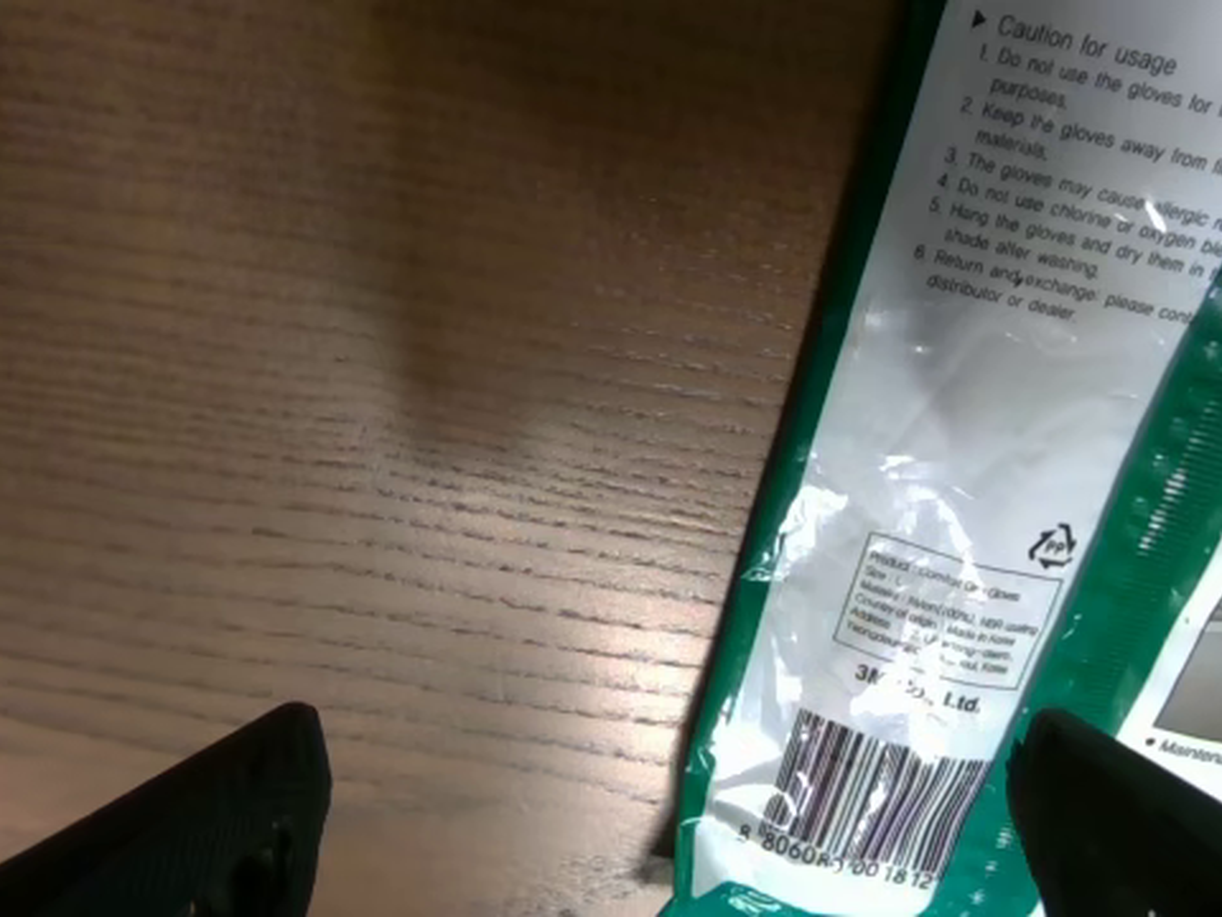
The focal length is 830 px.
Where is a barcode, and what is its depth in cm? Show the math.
Location: (871, 803)
Opposite edges: (780, 774), (958, 824)
Span in pixels = √((958 − 780)² + (824 − 774)²) = 185 px
Physical span ≈ 3.5 cm
Distance = focal length × physical span / span in pixels = 830 × 3.5 / 185 = 15.7 cm
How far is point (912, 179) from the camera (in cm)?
12.2
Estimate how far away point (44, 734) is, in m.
0.160
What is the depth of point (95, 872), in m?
0.061
